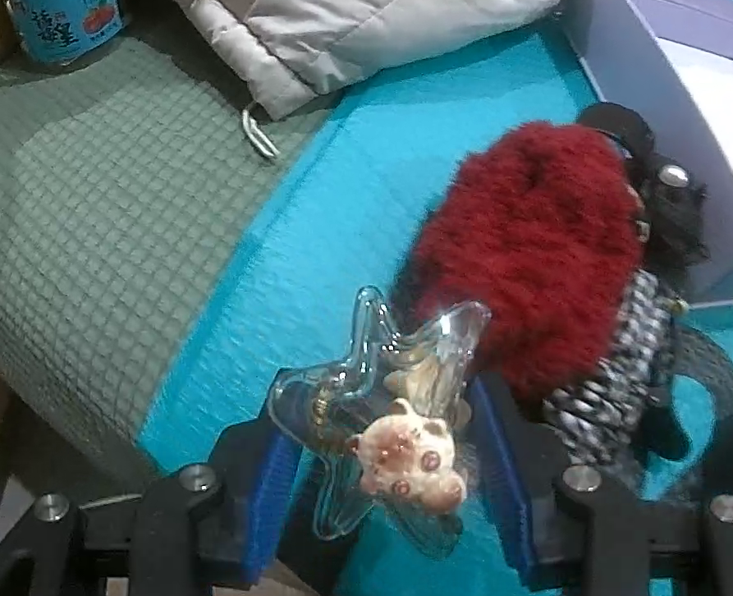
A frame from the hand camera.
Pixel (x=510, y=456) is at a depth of 3.4 inches.
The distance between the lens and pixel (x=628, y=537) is 2.5 inches.
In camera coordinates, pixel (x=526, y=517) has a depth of 2.9 inches.
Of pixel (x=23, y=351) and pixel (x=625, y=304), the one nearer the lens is pixel (x=625, y=304).
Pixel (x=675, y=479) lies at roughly 6.6 inches from the camera.
